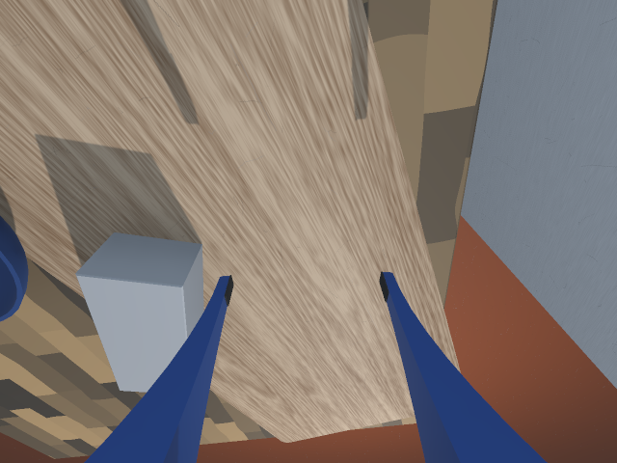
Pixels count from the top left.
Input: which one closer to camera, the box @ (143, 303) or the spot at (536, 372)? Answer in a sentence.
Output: From the camera's viewpoint, the closer of the box @ (143, 303) and the spot at (536, 372) is the box @ (143, 303).
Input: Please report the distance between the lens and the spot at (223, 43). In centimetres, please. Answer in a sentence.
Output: The spot at (223, 43) appears at a camera distance of 13.3 cm.
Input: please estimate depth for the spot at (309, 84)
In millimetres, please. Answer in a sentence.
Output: The distance between the lens and the spot at (309, 84) is 143 mm.
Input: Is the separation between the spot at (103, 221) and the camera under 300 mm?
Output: yes
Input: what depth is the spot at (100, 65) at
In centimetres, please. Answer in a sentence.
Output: In camera coordinates, the spot at (100, 65) has a depth of 13.6 cm.
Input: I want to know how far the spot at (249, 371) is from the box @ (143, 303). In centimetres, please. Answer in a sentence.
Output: The distance from the spot at (249, 371) to the box @ (143, 303) is 17.1 cm.
